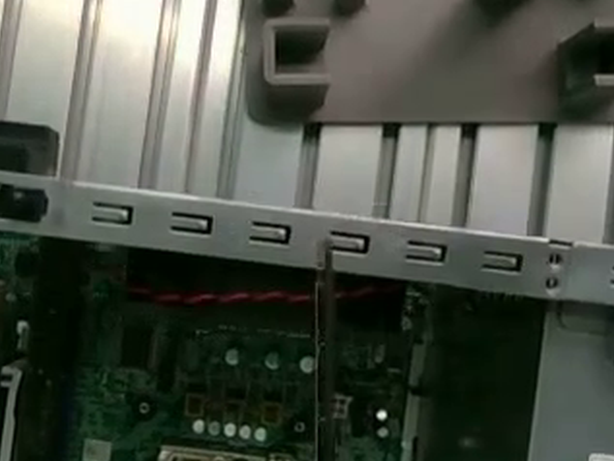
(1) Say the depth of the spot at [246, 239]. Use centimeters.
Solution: 21.4 cm
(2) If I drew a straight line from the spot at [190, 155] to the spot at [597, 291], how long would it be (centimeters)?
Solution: 22.1 cm
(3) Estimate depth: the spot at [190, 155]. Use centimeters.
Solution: 38.3 cm
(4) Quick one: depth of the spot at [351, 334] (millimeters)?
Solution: 371 mm
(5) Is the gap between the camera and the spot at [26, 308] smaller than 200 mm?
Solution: no
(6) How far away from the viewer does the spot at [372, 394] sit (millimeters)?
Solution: 371 mm
